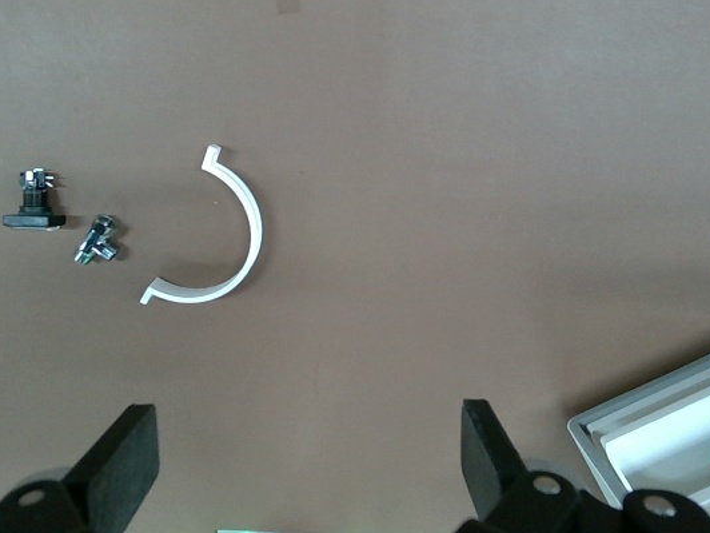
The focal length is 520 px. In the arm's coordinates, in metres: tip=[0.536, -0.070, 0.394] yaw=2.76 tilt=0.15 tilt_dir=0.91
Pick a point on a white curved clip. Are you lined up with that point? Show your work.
White curved clip: pixel (160, 289)
Going straight down, the gripper lands at: (350, 189)
Error right in the picture ≈ -0.209 m
Error up in the picture ≈ -0.104 m
Picture right, in the arm's axes = (cos(yaw), sin(yaw)) = (cos(2.76), sin(2.76)) = (-0.928, 0.372)
Picture up, in the arm's axes = (-sin(yaw), cos(yaw)) = (-0.372, -0.928)
Move = error right × picture right + error up × picture up = -0.209 × (-0.928, 0.372) + (-0.104) × (-0.372, -0.928) = (0.233, 0.019) m
Target = tip + move = (0.536, -0.070) + (0.233, 0.019) = (0.769, -0.051) m
Distance to move = √(0.233² + 0.019²) = 0.234 m
Lined up (within 0.02 m)? 0.234 ≥ 0.02, so no
